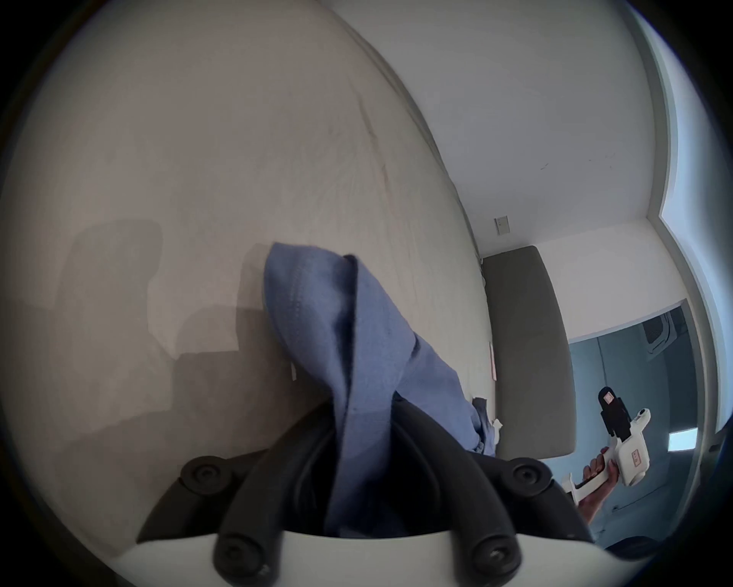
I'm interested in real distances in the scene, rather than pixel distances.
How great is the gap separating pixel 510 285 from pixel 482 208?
1.931 feet

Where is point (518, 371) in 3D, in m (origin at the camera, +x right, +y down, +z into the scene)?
(0.904, 0.460, 1.042)

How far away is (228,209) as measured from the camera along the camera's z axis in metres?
0.089

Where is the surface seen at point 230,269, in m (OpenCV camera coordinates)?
(-0.062, -0.011, 0.087)

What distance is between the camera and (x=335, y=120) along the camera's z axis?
190 millimetres

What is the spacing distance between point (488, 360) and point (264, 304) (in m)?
1.004

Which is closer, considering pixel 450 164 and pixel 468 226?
pixel 450 164

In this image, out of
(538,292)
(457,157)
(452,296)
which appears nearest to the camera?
(452,296)

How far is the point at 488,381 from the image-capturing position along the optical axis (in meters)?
0.775

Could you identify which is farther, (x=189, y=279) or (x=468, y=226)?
(x=468, y=226)

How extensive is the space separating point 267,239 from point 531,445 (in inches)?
56.51

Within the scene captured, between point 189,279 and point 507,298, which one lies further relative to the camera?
point 507,298

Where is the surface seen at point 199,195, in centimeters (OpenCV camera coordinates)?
(-7.9, -4.7, 7.6)

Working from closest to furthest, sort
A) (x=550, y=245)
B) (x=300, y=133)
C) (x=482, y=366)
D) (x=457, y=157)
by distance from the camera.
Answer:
(x=300, y=133), (x=482, y=366), (x=457, y=157), (x=550, y=245)

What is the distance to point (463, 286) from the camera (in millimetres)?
591

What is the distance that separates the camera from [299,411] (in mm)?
97

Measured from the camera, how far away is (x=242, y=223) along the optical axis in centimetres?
9.5

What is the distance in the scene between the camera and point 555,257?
4.144 feet

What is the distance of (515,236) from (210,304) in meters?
1.886

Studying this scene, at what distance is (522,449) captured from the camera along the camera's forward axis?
30.86 inches

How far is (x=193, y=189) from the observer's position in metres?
0.073

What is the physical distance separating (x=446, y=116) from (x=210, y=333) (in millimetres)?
1352

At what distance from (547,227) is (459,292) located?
148.2cm
